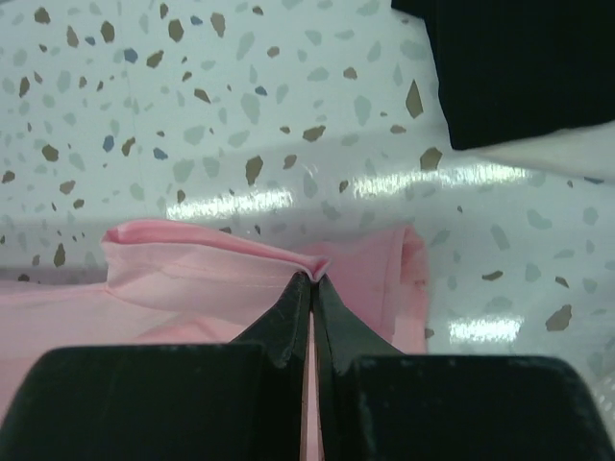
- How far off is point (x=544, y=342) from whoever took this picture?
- 27.0 cm.
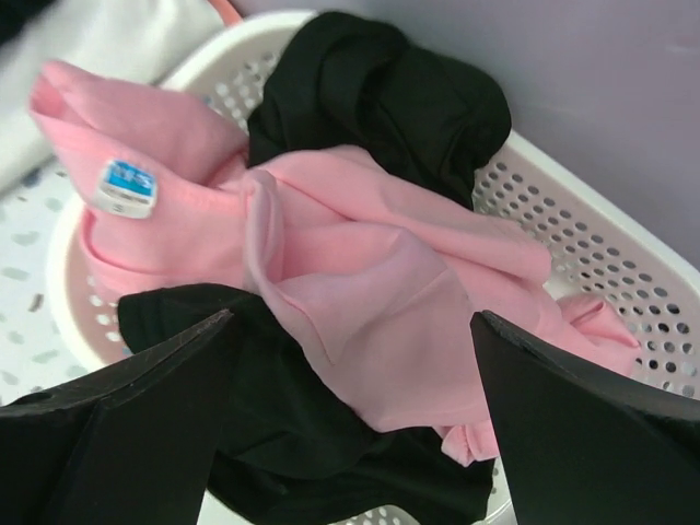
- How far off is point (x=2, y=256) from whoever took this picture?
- 31.8 cm.
